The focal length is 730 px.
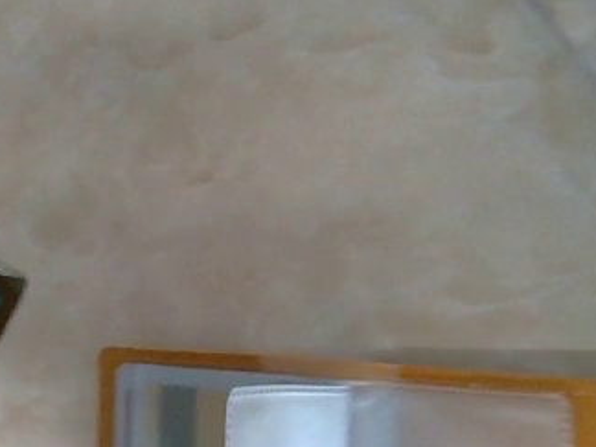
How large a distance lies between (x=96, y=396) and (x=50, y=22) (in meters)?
0.142

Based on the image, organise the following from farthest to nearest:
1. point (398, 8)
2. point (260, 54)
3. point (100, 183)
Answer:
point (100, 183) → point (260, 54) → point (398, 8)

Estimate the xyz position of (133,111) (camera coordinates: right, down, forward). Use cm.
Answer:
(-5.6, -3.8, 24.4)

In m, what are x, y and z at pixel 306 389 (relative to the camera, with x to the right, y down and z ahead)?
(0.002, 0.043, 0.187)

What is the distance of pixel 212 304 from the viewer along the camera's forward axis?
219 mm

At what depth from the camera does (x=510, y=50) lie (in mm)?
183

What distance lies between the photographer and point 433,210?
0.615ft

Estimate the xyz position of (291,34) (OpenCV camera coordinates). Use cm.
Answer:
(-0.3, -5.4, 21.5)

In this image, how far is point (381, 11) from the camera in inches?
7.90

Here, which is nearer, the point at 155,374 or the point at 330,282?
the point at 330,282

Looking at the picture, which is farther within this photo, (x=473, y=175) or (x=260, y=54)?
(x=260, y=54)

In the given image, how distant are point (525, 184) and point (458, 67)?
0.034 m

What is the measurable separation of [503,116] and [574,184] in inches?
0.92

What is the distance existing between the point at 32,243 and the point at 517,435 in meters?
0.183

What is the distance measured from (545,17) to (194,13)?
107 mm

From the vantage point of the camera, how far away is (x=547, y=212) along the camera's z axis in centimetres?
17.4

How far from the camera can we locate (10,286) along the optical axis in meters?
0.138

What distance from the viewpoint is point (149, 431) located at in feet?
0.724

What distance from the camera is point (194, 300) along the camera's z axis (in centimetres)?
22.2

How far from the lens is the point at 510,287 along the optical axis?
0.576 feet

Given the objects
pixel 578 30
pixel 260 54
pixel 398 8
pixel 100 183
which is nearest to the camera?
pixel 578 30

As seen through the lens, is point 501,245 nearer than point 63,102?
Yes
